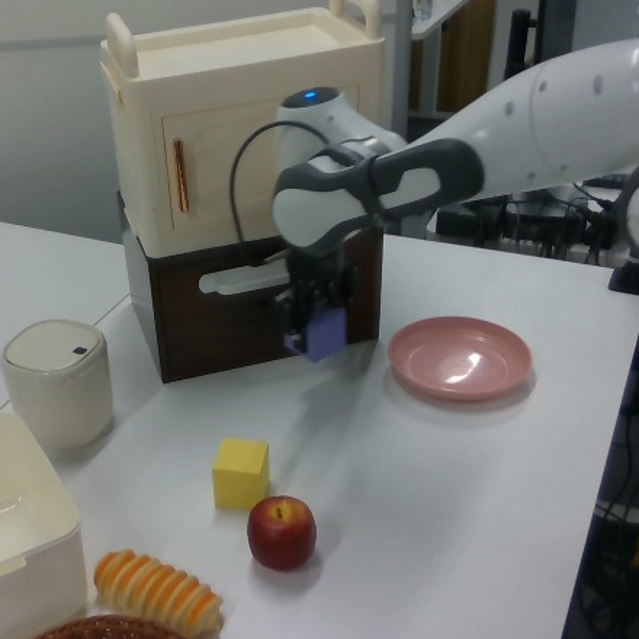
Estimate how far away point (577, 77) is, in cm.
71.9
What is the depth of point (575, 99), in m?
0.72
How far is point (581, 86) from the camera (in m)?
0.71
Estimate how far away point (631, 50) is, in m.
0.69
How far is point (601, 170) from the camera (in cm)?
74.4
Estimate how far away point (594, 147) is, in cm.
72.1
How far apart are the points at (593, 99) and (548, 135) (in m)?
0.05
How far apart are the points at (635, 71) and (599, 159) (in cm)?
7.5
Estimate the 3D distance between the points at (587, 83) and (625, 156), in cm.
6.6
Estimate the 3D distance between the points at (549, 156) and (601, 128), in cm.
5.3
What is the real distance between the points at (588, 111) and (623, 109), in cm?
2.7
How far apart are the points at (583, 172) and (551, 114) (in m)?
0.06
